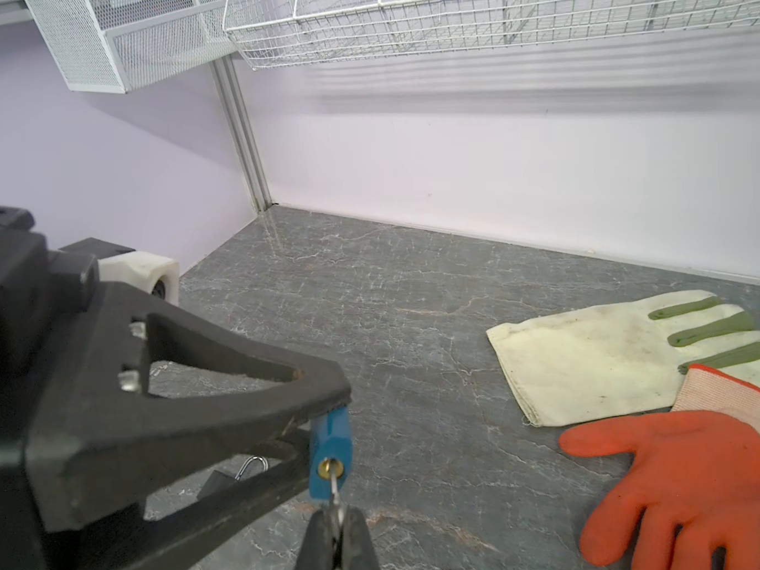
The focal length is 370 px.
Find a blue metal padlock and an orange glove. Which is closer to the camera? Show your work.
Blue metal padlock: at (332, 432), depth: about 11.0 cm
Orange glove: at (701, 481), depth: about 28.0 cm
Comparison: 11.0 < 28.0
Answer: blue metal padlock
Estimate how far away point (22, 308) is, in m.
0.076
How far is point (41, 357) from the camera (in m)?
0.081
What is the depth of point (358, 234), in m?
0.674
